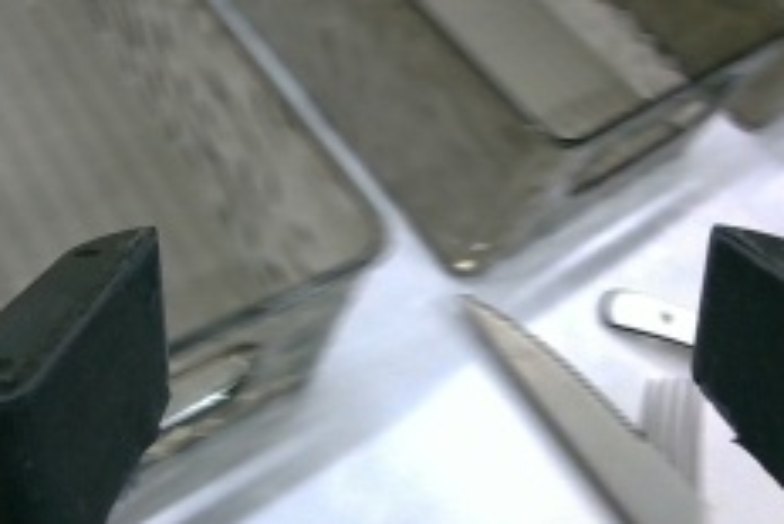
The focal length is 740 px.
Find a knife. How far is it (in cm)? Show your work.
Location: (650, 495)
Edges: (588, 476), (640, 433)
Apparent size = √((640 − 588)² + (476 − 433)²) = 67 px
True size ≈ 2.1 cm
Distance = focal length × true size / apparent size = 740 × 2.1 / 67 = 23.2 cm
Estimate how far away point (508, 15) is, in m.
0.35
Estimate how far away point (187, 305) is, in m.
0.23
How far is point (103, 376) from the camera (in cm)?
7.7
